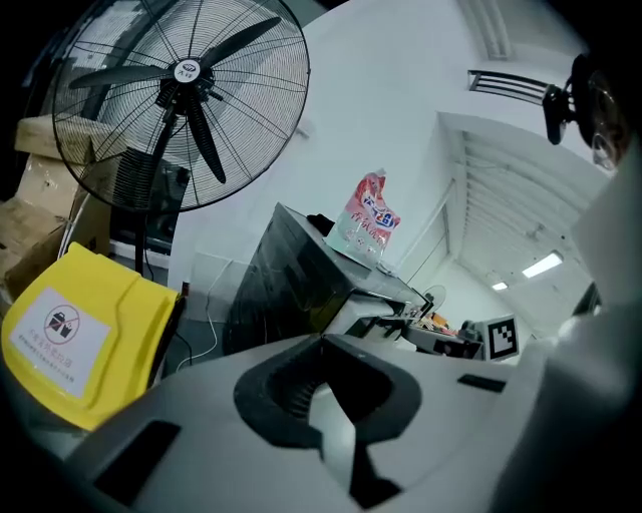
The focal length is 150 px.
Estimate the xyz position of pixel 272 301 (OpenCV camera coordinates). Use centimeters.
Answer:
(-12.5, 11.2, 38.5)

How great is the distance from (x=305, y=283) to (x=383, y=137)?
1.173 meters

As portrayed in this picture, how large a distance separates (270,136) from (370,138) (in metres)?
0.733

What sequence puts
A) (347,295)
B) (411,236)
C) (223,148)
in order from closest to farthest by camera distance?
(347,295), (223,148), (411,236)

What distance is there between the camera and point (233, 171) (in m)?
0.442

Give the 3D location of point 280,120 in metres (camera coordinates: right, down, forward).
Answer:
(-0.143, -0.509, 0.431)

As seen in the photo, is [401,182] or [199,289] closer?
[199,289]

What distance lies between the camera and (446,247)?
354.6cm

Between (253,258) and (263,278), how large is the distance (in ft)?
0.639

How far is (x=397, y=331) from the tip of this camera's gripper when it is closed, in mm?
212

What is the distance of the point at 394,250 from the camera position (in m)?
1.829

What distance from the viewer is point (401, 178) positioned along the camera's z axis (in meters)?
1.165

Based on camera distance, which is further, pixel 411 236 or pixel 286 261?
pixel 411 236

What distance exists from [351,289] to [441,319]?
550.2 centimetres

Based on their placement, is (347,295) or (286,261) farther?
(286,261)

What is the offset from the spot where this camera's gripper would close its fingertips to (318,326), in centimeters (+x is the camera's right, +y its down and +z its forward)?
(-0.9, 5.9, 13.1)

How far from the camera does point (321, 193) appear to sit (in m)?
0.914

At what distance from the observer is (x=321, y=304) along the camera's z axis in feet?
0.814

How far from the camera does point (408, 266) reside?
2695 millimetres

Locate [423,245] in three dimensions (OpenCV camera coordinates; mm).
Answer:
(2006, -256, 2569)

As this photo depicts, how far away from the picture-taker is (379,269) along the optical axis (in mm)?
536

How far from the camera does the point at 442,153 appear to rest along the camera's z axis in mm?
1238

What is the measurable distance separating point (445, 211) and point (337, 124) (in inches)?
113.30

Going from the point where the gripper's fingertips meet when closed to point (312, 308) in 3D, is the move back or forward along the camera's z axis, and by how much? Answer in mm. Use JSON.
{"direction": "forward", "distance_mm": 151}

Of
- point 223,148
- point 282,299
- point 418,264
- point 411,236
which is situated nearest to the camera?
point 282,299

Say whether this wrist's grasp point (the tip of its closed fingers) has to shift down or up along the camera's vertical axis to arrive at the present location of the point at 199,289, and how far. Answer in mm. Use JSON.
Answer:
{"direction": "down", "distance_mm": 100}

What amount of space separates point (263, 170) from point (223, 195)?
6.66 inches
